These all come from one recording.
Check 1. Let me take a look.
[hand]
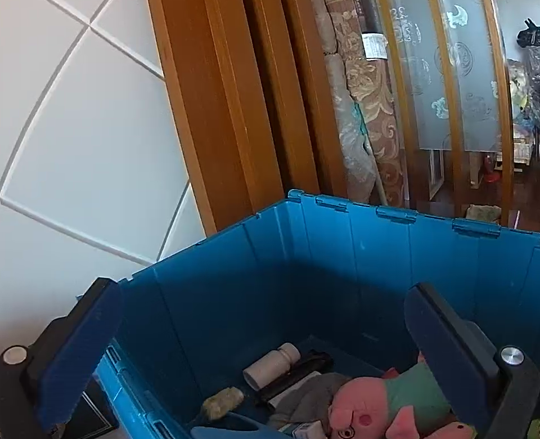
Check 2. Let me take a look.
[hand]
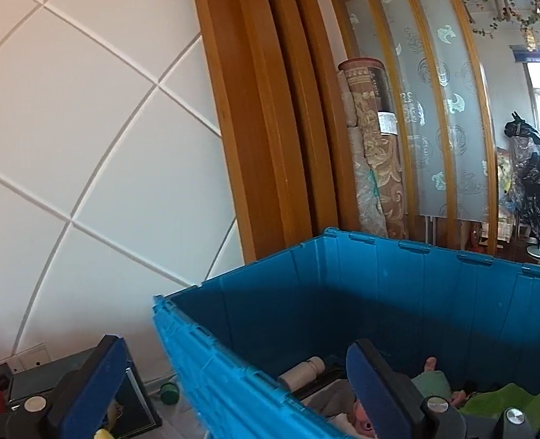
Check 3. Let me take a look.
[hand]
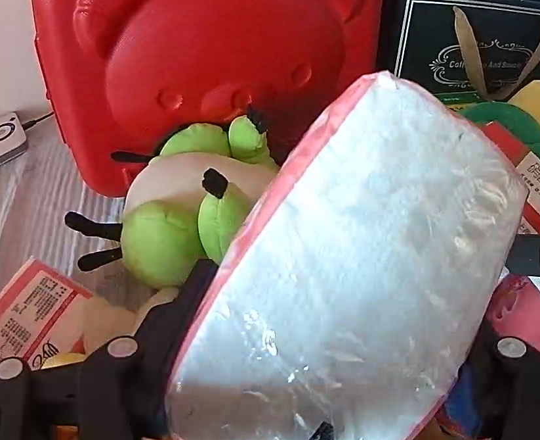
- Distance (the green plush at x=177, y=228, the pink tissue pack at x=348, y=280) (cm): 15.4
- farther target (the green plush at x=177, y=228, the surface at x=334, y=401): green plush at x=177, y=228
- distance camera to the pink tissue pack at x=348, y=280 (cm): 8.1
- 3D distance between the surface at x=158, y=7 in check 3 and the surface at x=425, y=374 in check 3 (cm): 25.5
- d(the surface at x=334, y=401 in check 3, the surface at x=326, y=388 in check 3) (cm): 0.3
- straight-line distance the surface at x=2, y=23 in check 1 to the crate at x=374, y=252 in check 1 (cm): 81.4
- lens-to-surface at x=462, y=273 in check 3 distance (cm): 7.9
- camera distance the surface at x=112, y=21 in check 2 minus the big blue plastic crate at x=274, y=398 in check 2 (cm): 40.6
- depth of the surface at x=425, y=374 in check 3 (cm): 7.7
